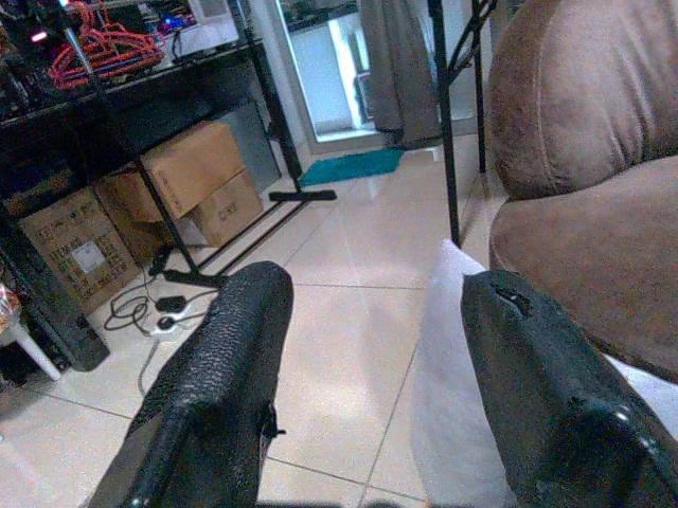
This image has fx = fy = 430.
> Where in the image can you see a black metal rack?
(159,201)
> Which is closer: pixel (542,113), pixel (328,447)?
pixel (542,113)
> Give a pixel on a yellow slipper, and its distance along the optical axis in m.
no yellow slipper in view
